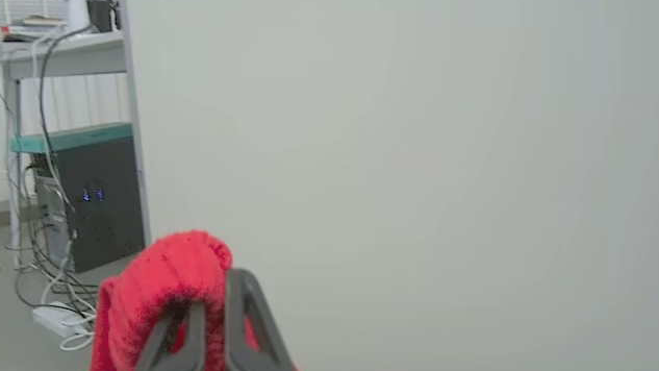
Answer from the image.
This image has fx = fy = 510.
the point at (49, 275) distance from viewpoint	1314 mm
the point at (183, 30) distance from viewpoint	741 mm
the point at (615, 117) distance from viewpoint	481 mm
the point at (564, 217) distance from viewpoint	532 mm
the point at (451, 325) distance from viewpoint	618 mm
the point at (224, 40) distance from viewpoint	699 mm
